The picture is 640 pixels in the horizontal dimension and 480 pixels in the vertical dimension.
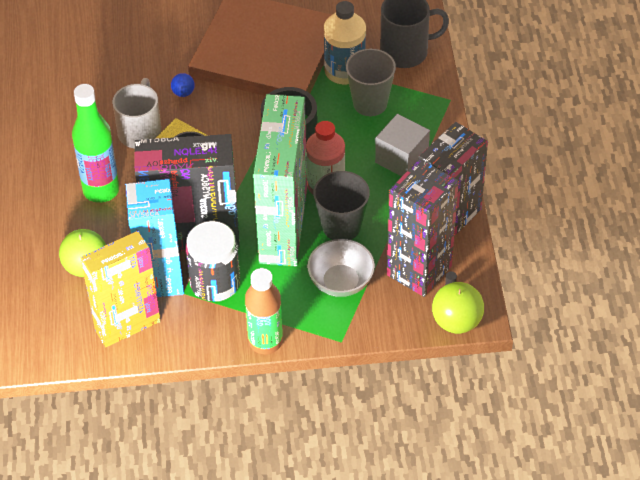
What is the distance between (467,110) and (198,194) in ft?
4.587

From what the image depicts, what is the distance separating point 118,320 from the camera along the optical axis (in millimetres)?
2572

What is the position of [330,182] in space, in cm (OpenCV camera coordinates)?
(1.6, -9.0, 270.7)

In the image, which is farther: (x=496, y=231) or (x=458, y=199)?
(x=496, y=231)

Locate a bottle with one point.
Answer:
[263,313]

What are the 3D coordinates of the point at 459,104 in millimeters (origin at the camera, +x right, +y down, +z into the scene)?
(234, -228, 2897)

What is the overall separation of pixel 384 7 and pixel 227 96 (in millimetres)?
305

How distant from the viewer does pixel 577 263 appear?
3.618 metres

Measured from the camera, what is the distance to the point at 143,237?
8.331ft

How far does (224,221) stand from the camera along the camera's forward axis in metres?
2.661

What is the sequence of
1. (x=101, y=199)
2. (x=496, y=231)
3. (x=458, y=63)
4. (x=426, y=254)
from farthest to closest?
1. (x=458, y=63)
2. (x=496, y=231)
3. (x=101, y=199)
4. (x=426, y=254)

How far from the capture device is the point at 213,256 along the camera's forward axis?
2568 mm

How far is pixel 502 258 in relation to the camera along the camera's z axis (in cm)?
362.9

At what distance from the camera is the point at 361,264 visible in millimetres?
2677

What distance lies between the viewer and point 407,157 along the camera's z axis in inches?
108.49

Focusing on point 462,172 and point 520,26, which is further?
point 520,26

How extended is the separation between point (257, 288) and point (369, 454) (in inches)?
37.26

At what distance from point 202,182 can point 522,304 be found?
116.0 cm
